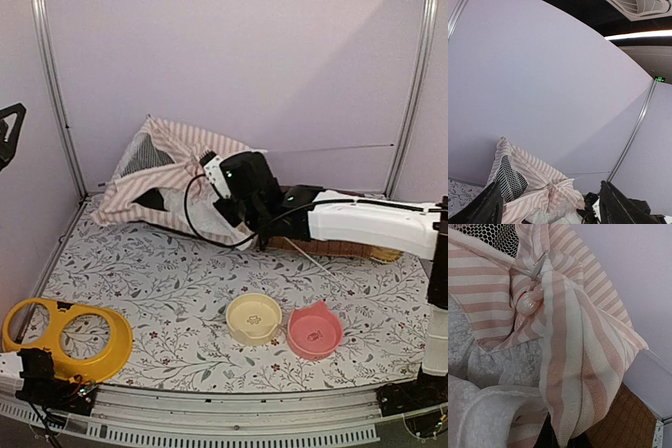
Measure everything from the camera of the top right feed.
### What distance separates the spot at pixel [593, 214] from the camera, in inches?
It's 15.0 inches away.

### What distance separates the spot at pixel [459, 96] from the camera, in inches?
It's 21.9 inches away.

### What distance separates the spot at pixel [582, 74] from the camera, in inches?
It's 29.6 inches away.

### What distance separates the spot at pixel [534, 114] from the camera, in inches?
It's 28.2 inches away.

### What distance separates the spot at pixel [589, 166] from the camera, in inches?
It's 37.7 inches away.

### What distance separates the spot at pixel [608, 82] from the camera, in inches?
It's 32.5 inches away.

